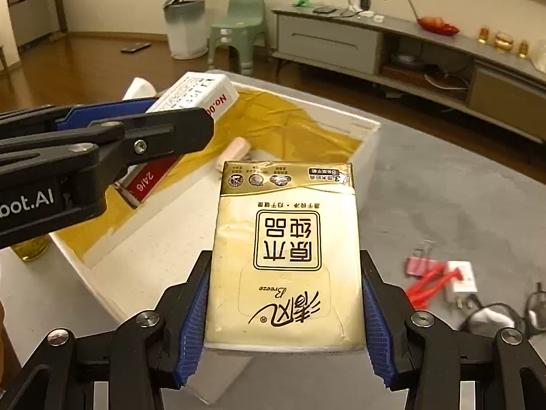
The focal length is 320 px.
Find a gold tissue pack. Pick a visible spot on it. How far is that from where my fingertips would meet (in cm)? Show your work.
Where the fingertips would meet: at (283, 263), depth ≈ 12.9 cm
Gold tissue pack: at (286, 279), depth ≈ 9.9 cm
Ahead = object depth - fingertip depth = 9.9 - 12.9 = -3.0 cm
Right of the fingertips ≈ 0.1 cm
Down from the fingertips ≈ -0.3 cm
Distance = √(ahead² + right² + down²) = √((-3.0)² + 0.1² + (-0.3)²) = 3.0 cm
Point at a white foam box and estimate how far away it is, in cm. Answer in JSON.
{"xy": [127, 270], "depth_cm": 32.2}
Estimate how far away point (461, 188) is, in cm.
42.9
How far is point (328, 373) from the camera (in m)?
0.24
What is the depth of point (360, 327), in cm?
9.1
